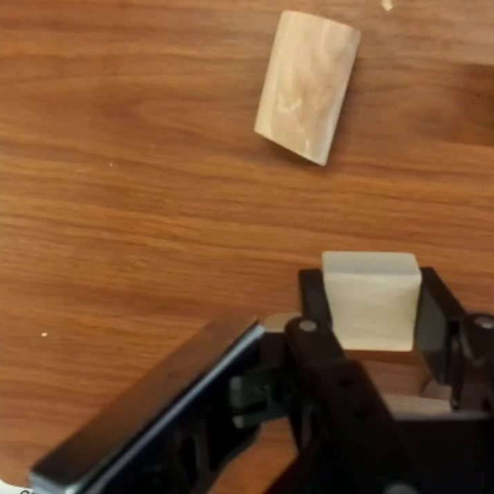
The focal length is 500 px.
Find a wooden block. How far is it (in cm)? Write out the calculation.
Location: (317, 42)
Opposite edges: (266, 76), (343, 97)
Size in the image = √((343 - 266)² + (97 - 76)²) = 80 px
Physical size ≈ 3.1 cm
Distance = focal length · physical size / size in the image = 500 · 3.1 / 80 = 19.4 cm
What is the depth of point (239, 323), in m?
0.123
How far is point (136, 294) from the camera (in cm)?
25.1
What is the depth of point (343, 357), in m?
0.107
